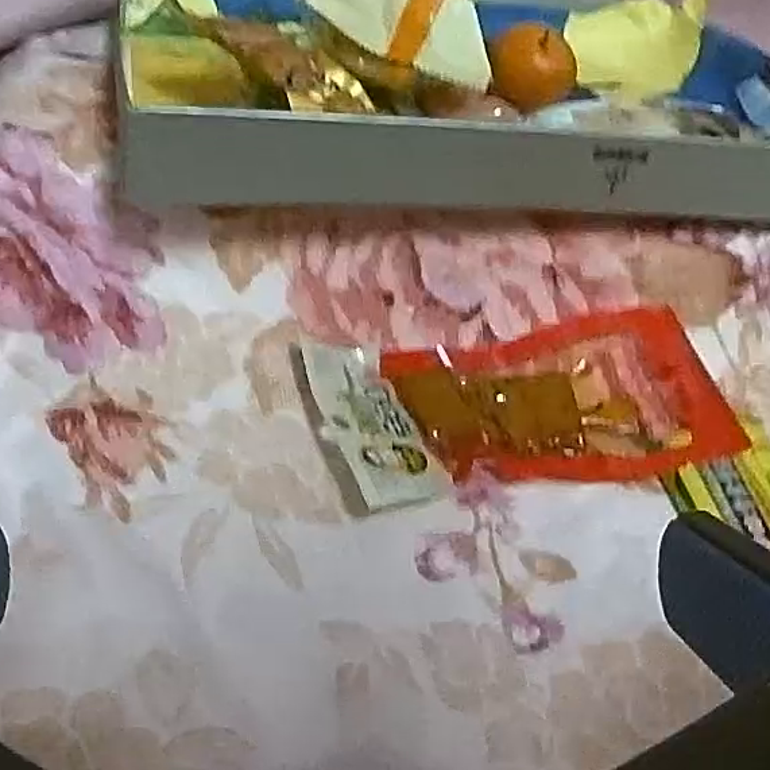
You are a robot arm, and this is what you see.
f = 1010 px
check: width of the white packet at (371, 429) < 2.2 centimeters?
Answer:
No.
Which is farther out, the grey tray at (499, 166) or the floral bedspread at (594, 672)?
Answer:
grey tray
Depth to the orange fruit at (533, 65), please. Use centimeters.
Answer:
38.8
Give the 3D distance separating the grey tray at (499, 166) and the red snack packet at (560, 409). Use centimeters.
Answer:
9.3
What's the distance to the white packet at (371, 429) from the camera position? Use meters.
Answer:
0.354
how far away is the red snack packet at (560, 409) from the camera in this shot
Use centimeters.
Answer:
36.7
